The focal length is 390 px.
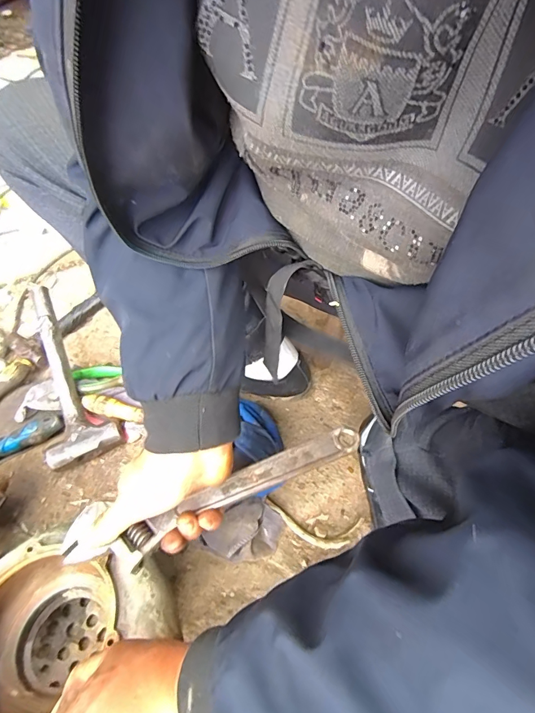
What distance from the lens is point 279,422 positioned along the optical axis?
2.039 feet

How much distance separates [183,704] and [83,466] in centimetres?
44.6

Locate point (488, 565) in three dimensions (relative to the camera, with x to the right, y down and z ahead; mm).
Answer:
(66, 62, 116)

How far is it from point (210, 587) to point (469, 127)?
52.0cm

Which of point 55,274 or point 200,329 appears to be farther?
point 55,274

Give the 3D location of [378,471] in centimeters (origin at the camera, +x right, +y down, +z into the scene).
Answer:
(12.2, 12.6, 43.1)

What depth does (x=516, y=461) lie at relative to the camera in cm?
14.9

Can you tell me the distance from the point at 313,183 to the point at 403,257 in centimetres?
6.0

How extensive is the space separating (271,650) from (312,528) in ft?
1.24

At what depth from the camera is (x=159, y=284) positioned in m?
0.29

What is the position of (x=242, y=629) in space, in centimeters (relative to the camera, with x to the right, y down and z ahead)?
(-1.2, 13.1, 18.8)

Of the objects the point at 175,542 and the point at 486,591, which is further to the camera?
the point at 175,542

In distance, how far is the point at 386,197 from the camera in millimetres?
175

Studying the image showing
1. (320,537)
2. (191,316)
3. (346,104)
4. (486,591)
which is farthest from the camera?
(320,537)

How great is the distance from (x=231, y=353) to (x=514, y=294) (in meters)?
0.23

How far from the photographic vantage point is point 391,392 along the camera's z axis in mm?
235

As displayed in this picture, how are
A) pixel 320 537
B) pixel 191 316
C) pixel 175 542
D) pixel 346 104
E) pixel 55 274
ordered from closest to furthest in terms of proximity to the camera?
pixel 346 104 < pixel 191 316 < pixel 175 542 < pixel 320 537 < pixel 55 274

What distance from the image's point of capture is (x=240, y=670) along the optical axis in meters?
0.17

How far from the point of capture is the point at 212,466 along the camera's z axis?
32.8 cm

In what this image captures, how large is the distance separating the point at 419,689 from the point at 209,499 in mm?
279

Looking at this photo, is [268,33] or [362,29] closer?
[362,29]

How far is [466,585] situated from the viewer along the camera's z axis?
0.12 metres

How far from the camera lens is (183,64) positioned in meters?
0.15
